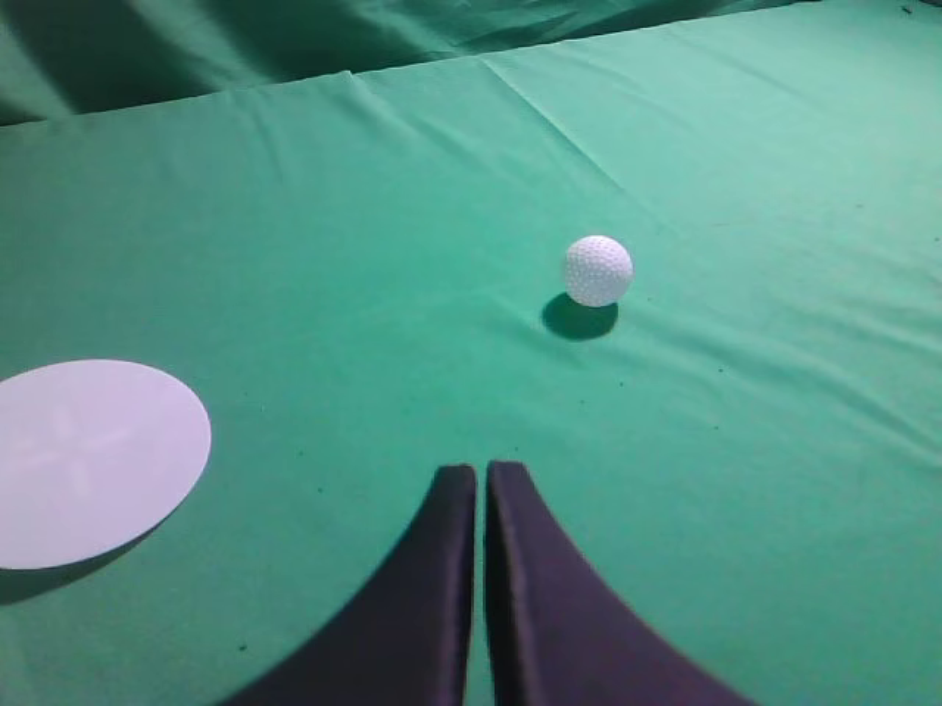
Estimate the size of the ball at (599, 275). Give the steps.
Actual size ≈ 3.9 cm
Edges: (599, 236), (599, 306)
Size in the image = 306 - 236 = 70 px
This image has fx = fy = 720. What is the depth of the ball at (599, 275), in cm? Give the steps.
Distance = focal length * actual size / size in the image = 720 * 3.9 / 70 = 40.1 cm
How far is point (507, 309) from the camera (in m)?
0.420
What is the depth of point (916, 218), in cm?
48.9
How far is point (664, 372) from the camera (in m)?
0.378
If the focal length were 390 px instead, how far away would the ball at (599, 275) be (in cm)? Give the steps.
Distance = focal length * actual size / size in the image = 390 * 3.9 / 70 = 21.7 cm
